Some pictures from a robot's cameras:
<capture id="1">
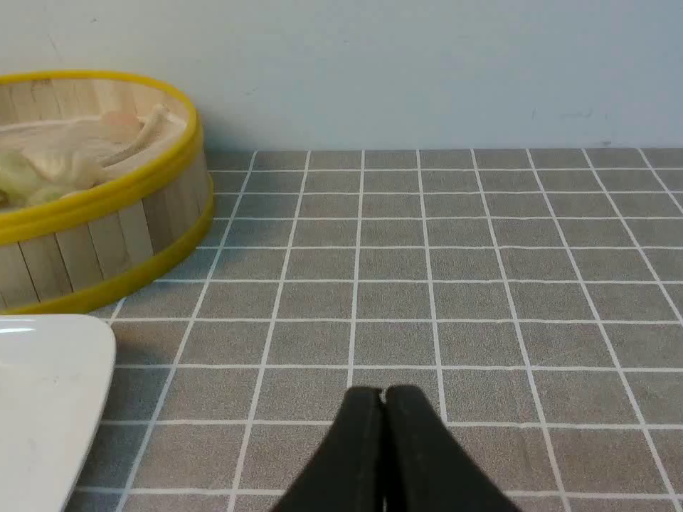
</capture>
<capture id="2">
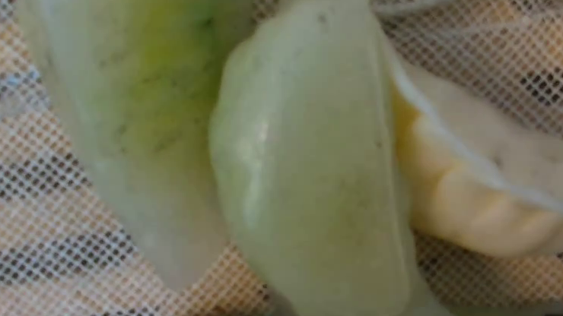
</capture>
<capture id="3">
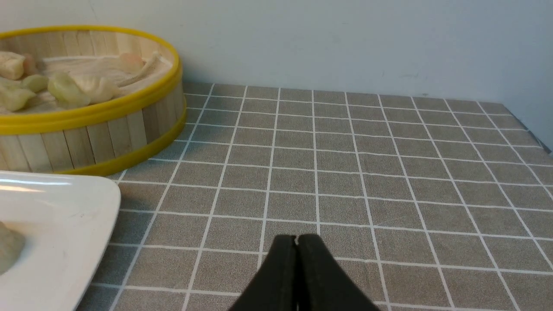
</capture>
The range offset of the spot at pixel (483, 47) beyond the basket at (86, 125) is 0.185 meters.
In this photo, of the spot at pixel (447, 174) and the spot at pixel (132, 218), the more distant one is the spot at pixel (447, 174).
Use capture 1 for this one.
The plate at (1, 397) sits 0.324 meters from the camera.
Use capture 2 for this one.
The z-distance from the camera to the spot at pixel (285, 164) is 0.082 meters.
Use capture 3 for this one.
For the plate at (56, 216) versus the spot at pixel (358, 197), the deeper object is the spot at pixel (358, 197).
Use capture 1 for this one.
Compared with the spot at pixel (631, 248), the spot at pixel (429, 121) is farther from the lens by 0.135 meters.
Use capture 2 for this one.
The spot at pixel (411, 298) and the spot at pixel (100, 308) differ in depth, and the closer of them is the spot at pixel (411, 298).
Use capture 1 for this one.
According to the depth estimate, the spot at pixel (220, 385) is 0.339 meters from the camera.
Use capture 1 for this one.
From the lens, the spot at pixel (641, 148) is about 0.553 meters away.
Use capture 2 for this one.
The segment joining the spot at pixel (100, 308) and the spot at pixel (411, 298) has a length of 0.054 meters.
